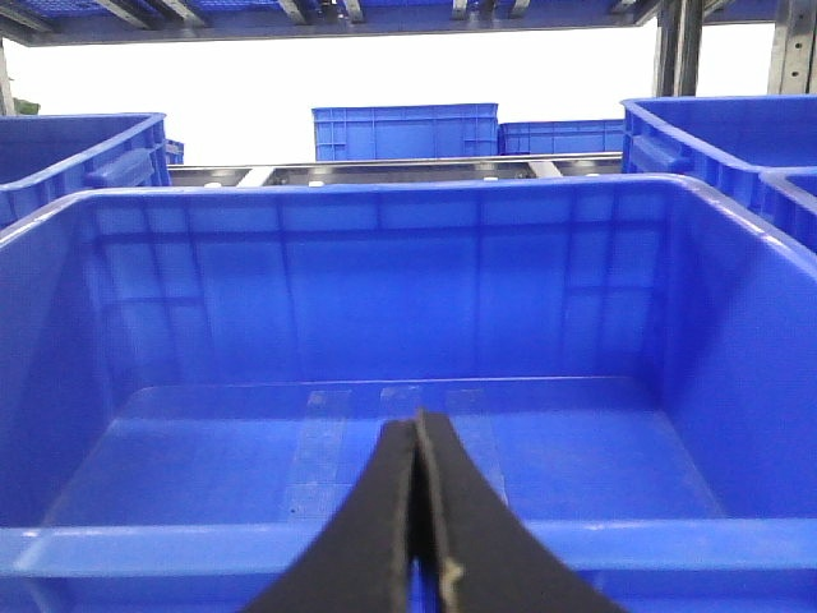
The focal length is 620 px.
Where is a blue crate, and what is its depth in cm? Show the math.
Position in the image: (441, 130)
Endpoints: (316, 135), (497, 129)
Span in the image = √((497 − 316)² + (135 − 129)²) = 181 px
Actual span ≈ 37.7 cm
Depth = focal length × actual span / span in the image = 620 × 37.7 / 181 = 129.1 cm
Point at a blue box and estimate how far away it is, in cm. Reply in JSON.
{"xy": [211, 348], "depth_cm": 46.9}
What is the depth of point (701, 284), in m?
0.380
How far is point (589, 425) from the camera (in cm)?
42.7
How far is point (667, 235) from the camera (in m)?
0.419
